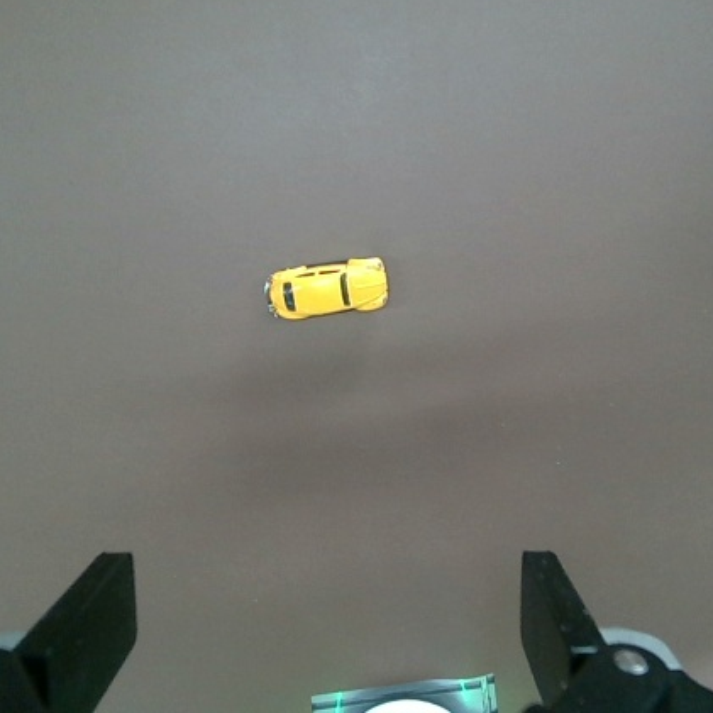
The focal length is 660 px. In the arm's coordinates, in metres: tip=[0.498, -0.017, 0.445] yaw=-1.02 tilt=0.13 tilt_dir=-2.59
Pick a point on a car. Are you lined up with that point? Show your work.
Car: at (329, 288)
Spot straight below the gripper: (358, 280)
Gap right in the image ≈ -0.025 m
Gap up in the image ≈ -0.006 m
Image right, in the arm's axes = (cos(yaw), sin(yaw)) = (cos(-1.02), sin(-1.02)) = (0.523, -0.852)
Image up, in the arm's axes = (-sin(yaw), cos(yaw)) = (0.852, 0.523)
Move = gap right · image right + gap up · image up = -0.025 · (0.523, -0.852) + (-0.006) · (0.852, 0.523) = (-0.018, 0.018) m
Target = tip + move = (0.498, -0.017) + (-0.018, 0.018) = (0.480, 0.001) m
Length of the move = √((-0.018)² + 0.018²) = 0.025 m
Lined up (within 0.02 m)? 0.025 ≥ 0.02, so no
